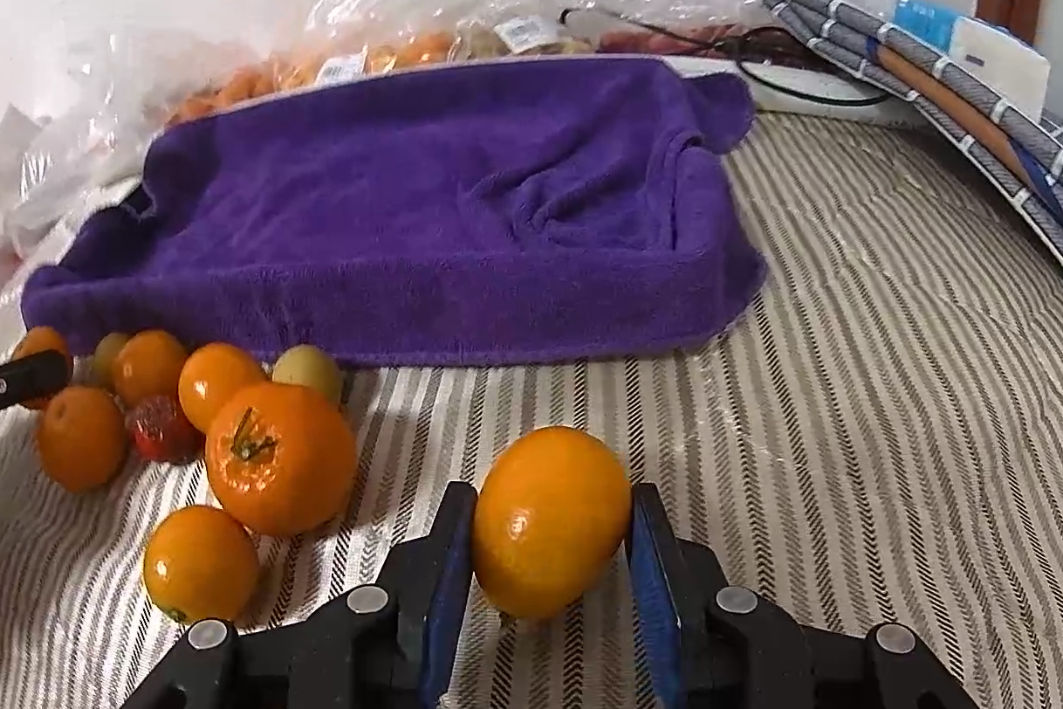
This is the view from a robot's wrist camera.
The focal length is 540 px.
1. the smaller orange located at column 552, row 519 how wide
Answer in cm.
Approximately 3.0cm.
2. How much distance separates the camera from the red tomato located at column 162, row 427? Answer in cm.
Approximately 14.6cm.
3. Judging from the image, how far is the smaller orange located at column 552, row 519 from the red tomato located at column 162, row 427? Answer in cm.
Approximately 13.9cm.
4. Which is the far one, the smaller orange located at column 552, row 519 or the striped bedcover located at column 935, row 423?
The striped bedcover.
